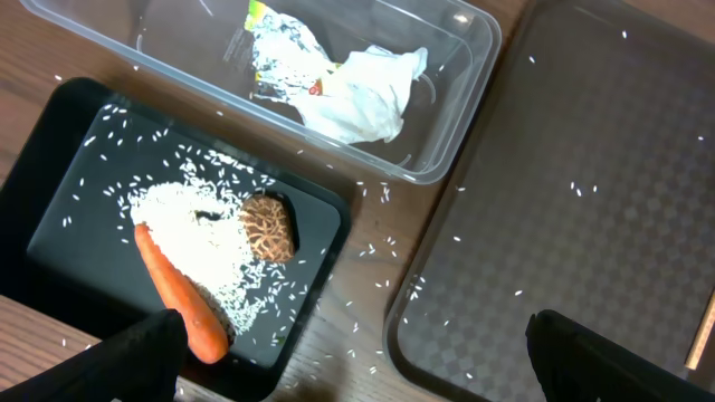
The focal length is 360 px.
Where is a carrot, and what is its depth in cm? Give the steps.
Position in the image: (182, 299)
Edges: (140, 225), (218, 359)
Size in the image = sqrt((218 - 140)**2 + (359 - 225)**2) = 155 px
Actual size ~ 14.1 cm
Distance = focal length * actual size / size in the image = 360 * 14.1 / 155 = 32.7 cm
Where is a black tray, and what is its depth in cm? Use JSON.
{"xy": [75, 275], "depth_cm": 33.0}
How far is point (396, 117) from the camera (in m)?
0.312
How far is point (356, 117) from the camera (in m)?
0.315
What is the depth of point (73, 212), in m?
0.332
